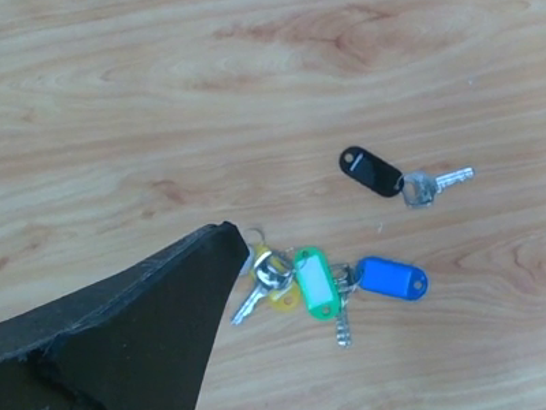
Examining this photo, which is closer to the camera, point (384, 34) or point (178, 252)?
point (178, 252)

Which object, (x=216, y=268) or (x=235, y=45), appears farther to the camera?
(x=235, y=45)

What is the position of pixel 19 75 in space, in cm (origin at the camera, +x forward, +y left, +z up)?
(45.6, 17.3, 9.2)

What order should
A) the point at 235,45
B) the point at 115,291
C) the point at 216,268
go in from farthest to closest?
the point at 235,45
the point at 216,268
the point at 115,291

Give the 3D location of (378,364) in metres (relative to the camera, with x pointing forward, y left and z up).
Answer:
(0.381, -0.068, -0.102)

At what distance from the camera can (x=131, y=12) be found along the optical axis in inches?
17.88

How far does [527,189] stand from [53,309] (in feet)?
1.165

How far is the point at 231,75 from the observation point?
1.423ft

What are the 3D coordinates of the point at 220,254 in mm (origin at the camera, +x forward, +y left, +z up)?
(146, 12, -12)

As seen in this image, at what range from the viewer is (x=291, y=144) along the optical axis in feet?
1.370

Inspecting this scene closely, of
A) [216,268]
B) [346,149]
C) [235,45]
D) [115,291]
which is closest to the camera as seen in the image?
[115,291]

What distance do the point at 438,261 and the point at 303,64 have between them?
17.0cm

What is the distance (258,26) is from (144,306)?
36.3cm

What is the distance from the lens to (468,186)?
1.290 feet

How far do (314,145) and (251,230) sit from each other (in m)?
0.072

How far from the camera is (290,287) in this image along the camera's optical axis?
39.6 cm

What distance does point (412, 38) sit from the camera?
419mm

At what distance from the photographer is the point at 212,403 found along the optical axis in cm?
39.2

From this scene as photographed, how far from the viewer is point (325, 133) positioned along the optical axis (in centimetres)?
41.5

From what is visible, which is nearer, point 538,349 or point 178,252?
point 178,252

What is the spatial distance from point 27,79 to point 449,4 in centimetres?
30.7

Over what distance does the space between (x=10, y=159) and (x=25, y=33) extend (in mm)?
93

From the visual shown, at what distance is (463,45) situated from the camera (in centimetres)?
41.3
